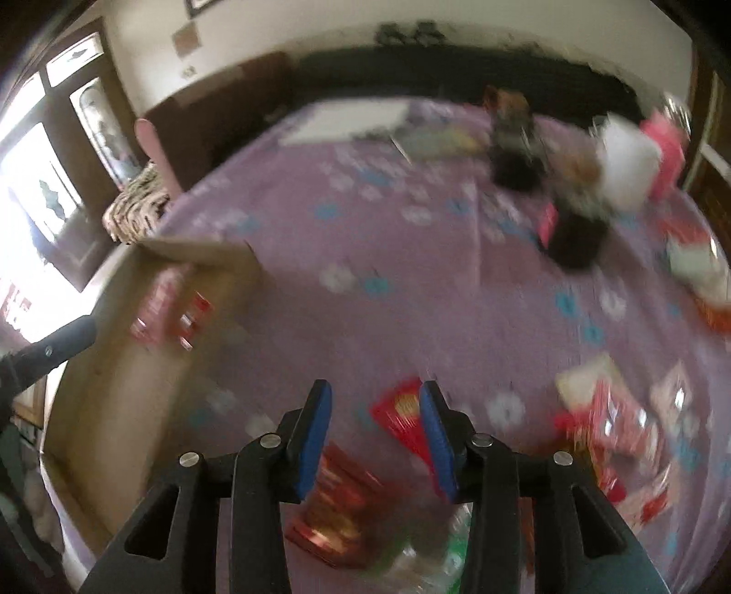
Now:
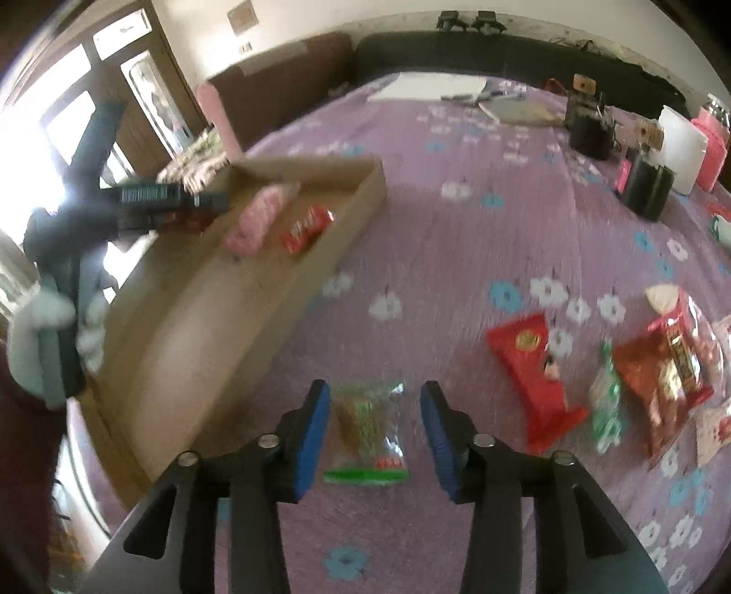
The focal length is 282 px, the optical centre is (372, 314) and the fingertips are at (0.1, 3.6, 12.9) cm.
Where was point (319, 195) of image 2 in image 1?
[209, 279]
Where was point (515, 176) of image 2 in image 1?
[410, 246]
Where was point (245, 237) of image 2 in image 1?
[148, 327]
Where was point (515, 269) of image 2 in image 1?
[389, 377]
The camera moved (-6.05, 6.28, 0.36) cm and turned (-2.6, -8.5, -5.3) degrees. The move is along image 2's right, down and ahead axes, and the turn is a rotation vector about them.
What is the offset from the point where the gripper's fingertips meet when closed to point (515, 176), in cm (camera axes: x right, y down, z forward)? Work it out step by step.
Same point in image 1: (410, 246)
Lens distortion: too large to triangulate
Depth by eye: about 20.9 cm
Right of the camera: about 13.0 cm
Down from the camera: about -12.5 cm
From the fingertips = (right, down, depth) - fingertips = (13.0, -12.5, 20.9) - (0.1, 3.6, 12.9) = (12.9, -16.1, 8.0) cm
Would closing now pinch that exact spot? no
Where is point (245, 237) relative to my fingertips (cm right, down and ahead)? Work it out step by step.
Same point in image 1: (148, 327)
Lens distortion: too large to triangulate
Depth by eye: about 21.0 cm
Right of the camera: about -10.5 cm
Down from the camera: about -6.3 cm
From the fingertips = (right, down, depth) - fingertips = (-10.5, -6.3, 21.0) - (0.1, 3.6, 12.9) = (-10.6, -9.9, 8.1) cm
Would closing now pinch that exact spot? no
